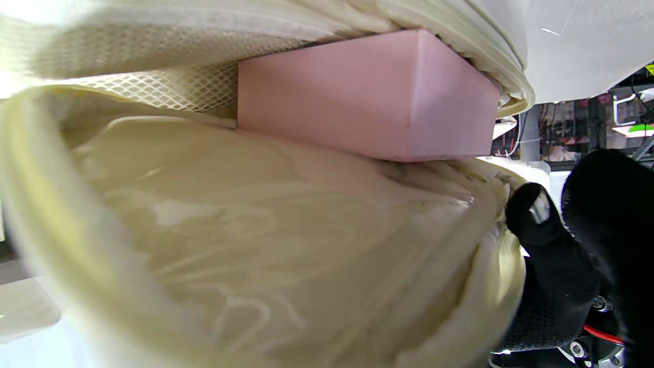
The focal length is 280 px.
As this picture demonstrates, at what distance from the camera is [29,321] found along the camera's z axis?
0.297m

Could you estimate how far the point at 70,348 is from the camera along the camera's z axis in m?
0.319
